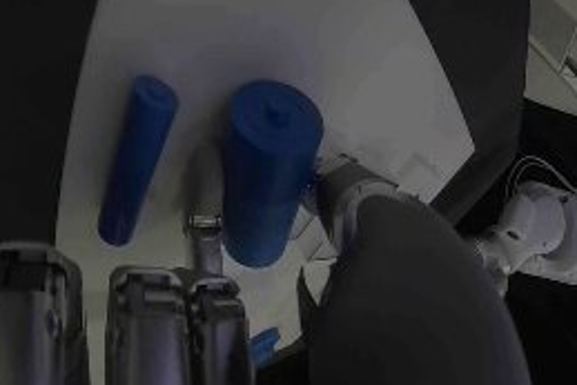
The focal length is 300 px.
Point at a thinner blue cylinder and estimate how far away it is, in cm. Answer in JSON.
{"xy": [137, 161], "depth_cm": 8.3}
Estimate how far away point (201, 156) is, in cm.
11.1
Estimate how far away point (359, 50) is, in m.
0.112
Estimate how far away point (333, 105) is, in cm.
12.8
